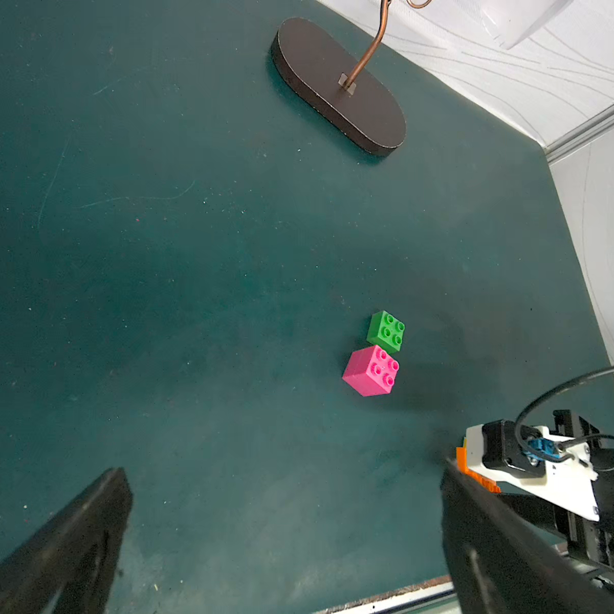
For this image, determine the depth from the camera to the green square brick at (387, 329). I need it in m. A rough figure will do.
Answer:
Its depth is about 0.36 metres.
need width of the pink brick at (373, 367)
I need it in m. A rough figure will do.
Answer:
The pink brick at (373, 367): about 0.04 metres.
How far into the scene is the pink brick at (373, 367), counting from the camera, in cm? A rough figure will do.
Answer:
31 centimetres from the camera.
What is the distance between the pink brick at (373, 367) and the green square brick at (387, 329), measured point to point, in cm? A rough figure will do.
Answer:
Close to 6 centimetres.
